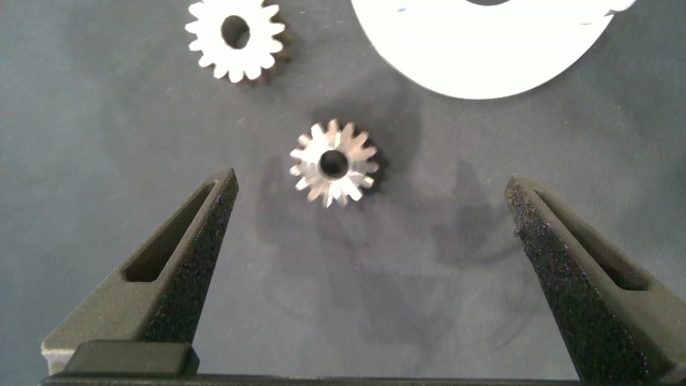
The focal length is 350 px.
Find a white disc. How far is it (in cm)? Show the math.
Position in the image: (477, 52)
Edges: (376, 49), (586, 49)
Span in the image = 586 - 376 = 210 px
Actual span: about 10.4 cm
Depth = focal length * actual span / span in the image = 350 * 10.4 / 210 = 17.3 cm
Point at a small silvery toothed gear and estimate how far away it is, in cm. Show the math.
Position in the image: (332, 156)
Edges: (331, 120), (336, 201)
Span in the image = sqrt((336 - 331)^2 + (201 - 120)^2) = 81 px
Actual span: about 3.9 cm
Depth = focal length * actual span / span in the image = 350 * 3.9 / 81 = 16.9 cm
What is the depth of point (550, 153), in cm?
19.4
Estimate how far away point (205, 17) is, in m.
0.154
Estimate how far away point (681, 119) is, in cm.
18.9
